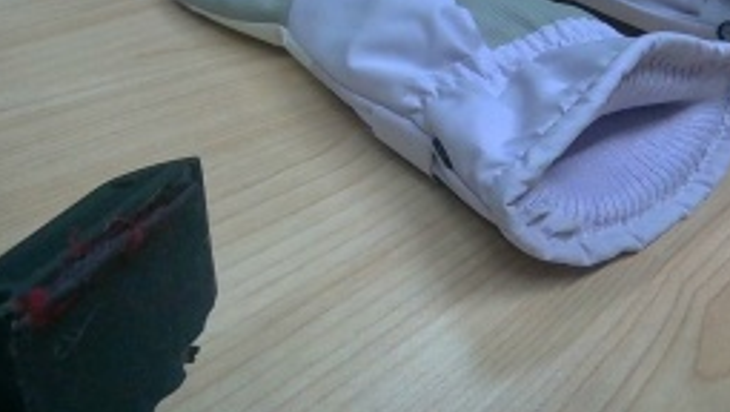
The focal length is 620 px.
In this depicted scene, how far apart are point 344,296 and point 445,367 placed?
0.108ft

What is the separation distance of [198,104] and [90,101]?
3.8 centimetres

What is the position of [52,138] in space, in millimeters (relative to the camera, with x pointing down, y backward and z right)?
(-23, -219, -101)

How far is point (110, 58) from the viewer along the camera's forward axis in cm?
25.9

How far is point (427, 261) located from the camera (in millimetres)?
172

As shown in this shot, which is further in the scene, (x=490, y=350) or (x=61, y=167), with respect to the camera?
(x=61, y=167)

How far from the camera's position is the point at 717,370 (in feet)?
0.462

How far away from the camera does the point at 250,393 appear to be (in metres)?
0.145

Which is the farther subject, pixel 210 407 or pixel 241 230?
pixel 241 230

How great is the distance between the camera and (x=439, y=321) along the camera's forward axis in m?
0.156

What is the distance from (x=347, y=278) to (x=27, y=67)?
16.8 centimetres

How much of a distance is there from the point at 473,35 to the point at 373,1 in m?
0.038

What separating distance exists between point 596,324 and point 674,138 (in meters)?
0.068

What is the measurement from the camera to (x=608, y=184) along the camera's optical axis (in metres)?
0.168

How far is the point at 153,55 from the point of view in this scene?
260mm

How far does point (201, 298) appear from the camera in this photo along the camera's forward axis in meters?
0.089

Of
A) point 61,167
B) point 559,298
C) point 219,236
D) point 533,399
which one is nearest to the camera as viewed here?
point 533,399

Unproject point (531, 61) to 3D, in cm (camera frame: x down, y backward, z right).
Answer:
(-4.3, -17.8, 4.9)

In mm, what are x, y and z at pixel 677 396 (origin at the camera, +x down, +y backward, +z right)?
(44, -137, 72)

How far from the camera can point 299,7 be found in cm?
22.9

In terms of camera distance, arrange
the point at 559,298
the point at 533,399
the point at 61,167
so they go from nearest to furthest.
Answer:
the point at 533,399 < the point at 559,298 < the point at 61,167

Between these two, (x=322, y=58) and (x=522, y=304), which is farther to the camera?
(x=322, y=58)

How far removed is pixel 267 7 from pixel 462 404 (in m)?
0.170
